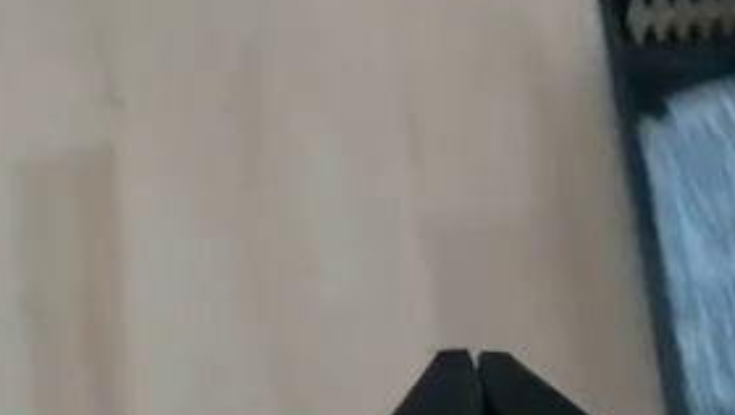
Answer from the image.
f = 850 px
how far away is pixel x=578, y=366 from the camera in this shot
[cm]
24.1 cm.

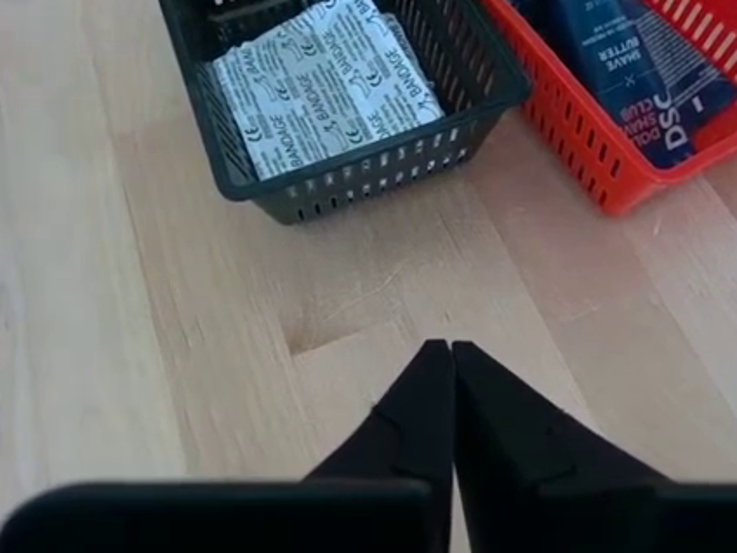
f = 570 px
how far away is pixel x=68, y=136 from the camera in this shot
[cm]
26.4 cm.

